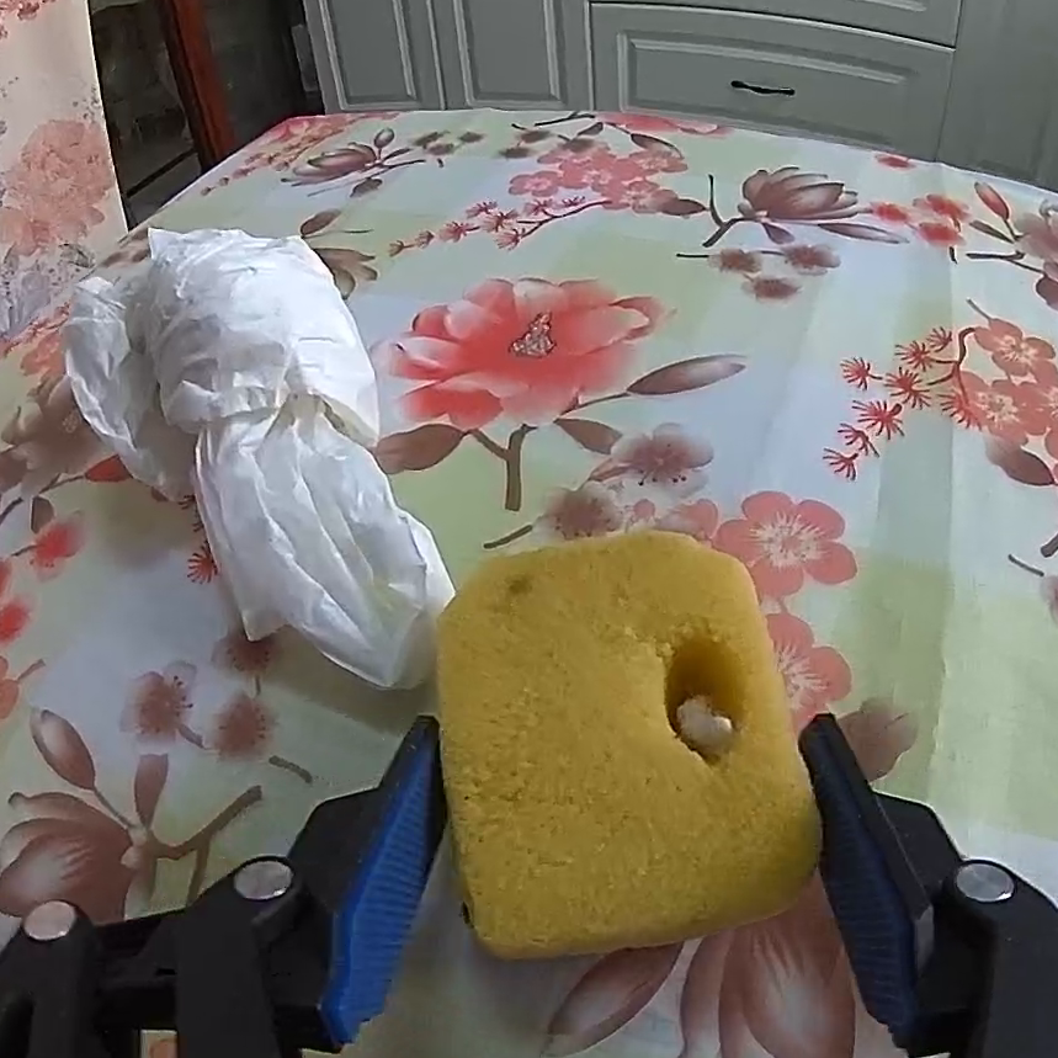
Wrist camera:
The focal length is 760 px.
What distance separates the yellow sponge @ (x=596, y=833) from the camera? ~10 centimetres
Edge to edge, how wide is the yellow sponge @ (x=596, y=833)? ~5 centimetres
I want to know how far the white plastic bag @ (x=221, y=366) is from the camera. ~14 centimetres
